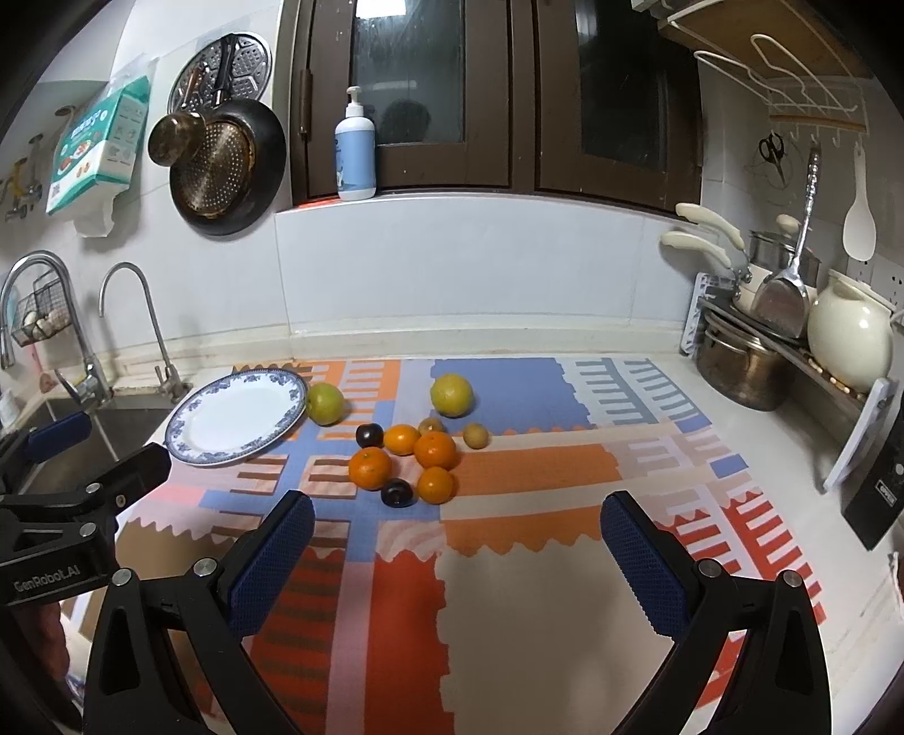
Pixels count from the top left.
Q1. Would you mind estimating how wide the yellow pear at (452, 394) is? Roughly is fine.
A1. Somewhere near 49 mm.

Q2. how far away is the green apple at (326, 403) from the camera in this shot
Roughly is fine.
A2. It's about 374 mm away.

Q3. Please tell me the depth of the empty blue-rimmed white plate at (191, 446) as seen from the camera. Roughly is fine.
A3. Roughly 334 mm from the viewpoint.

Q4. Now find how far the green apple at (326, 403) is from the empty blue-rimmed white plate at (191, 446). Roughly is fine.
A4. It's about 191 mm.

